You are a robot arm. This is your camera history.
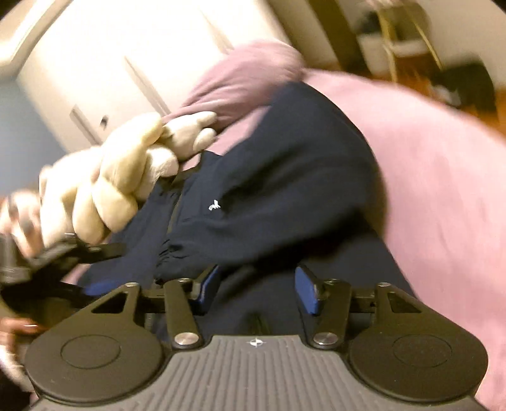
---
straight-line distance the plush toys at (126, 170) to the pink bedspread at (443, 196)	2.1 ft.
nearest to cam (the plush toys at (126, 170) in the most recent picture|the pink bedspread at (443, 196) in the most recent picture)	The pink bedspread.
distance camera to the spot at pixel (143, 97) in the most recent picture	5.9 ft.
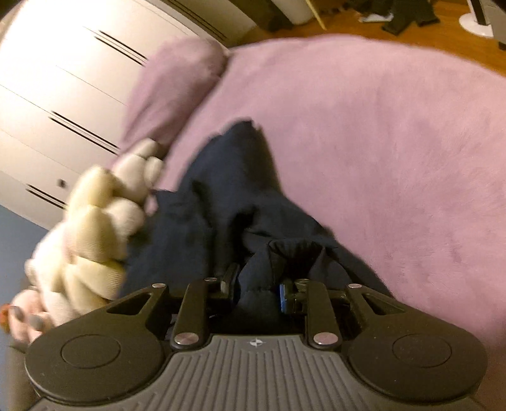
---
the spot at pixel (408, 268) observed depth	0.4 ft.
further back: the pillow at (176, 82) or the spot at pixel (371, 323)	The pillow at (176, 82).
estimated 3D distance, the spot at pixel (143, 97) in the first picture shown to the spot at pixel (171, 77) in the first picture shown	1.1 ft.
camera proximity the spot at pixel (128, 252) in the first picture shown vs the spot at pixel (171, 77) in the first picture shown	The spot at pixel (128, 252) in the first picture shown.
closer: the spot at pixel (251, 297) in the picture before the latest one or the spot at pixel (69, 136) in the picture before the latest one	The spot at pixel (251, 297) in the picture before the latest one.
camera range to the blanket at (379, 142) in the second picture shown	0.6 ft.
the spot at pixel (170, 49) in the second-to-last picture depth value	5.2 ft.
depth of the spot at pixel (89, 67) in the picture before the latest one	4.9 ft.
